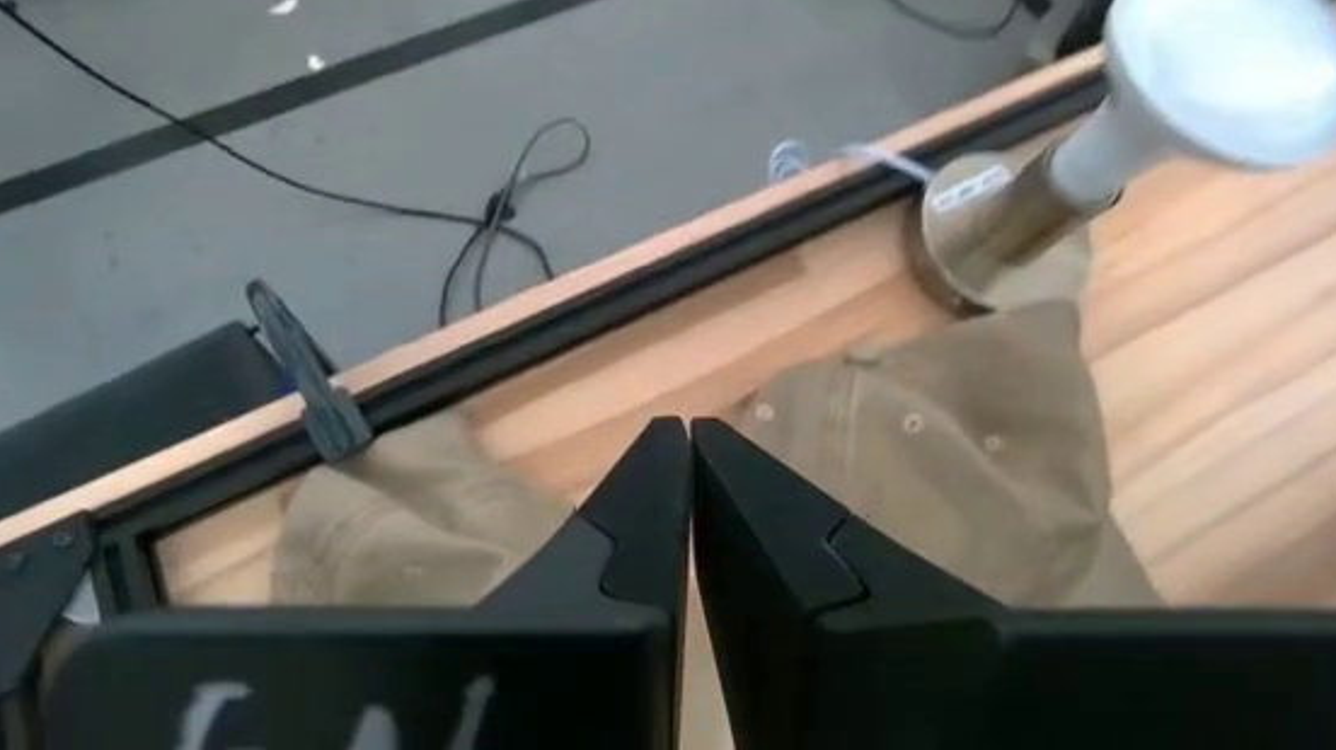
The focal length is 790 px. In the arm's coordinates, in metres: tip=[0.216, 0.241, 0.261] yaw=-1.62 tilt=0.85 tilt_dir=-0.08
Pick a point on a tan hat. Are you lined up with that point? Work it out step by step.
Tan hat: at (940, 431)
Going straight down, the gripper lands at: (627, 658)
Gap right in the picture ≈ 0.130 m
Gap up in the picture ≈ 0.082 m
Picture right, in the arm's axes = (cos(yaw), sin(yaw)) = (cos(-1.62), sin(-1.62)) = (-0.049, -0.999)
Picture up, in the arm's axes = (-sin(yaw), cos(yaw)) = (0.999, -0.049)
Move = gap right × picture right + gap up × picture up = 0.130 × (-0.049, -0.999) + 0.082 × (0.999, -0.049) = (0.076, -0.134) m
Goal = tip + move = (0.216, 0.241) + (0.076, -0.134) = (0.292, 0.107) m
Length of the move = √(0.076² + (-0.134)²) = 0.154 m
Lined up (within 0.02 m)? 0.154 ≥ 0.02, so no
